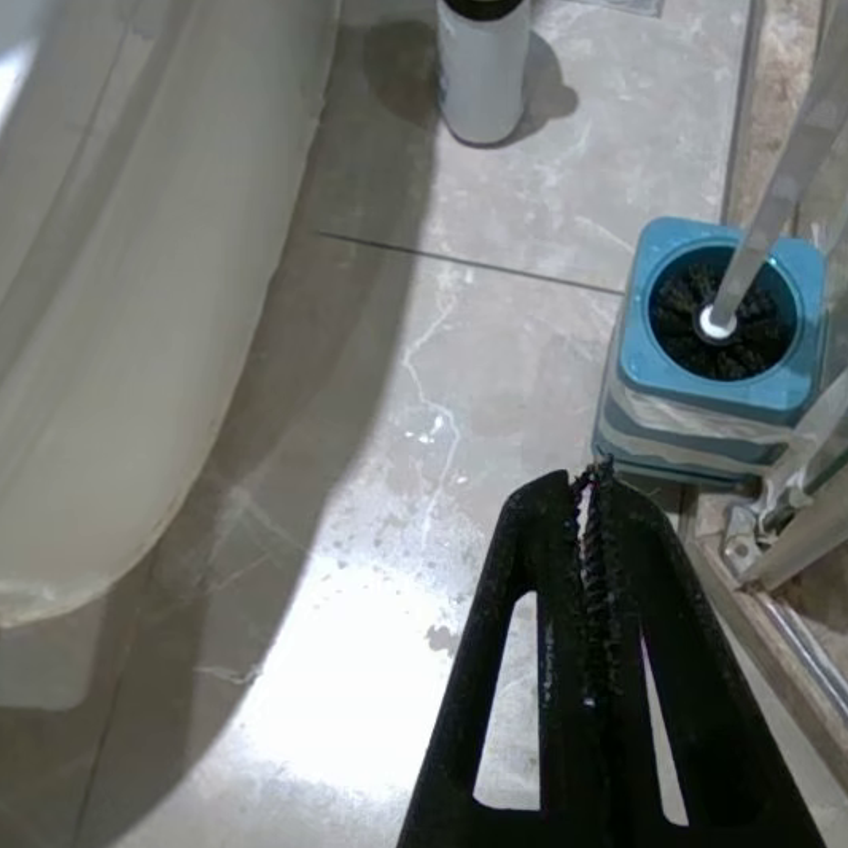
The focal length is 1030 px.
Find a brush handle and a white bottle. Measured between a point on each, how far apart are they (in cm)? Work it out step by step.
Brush handle: at (844, 73), depth ≈ 32.7 cm
White bottle: at (497, 42), depth ≈ 62.6 cm
Offset across the image ≈ 19.3 cm
Depth offset = 62.6 − 32.7 = 29.9 cm
Straight-line distance = √(offset across the image² + depth offset²) = √(19.3² + 29.9²) = 35.6 cm
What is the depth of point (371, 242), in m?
0.710
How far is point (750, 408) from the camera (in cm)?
52.3
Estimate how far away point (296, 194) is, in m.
0.720
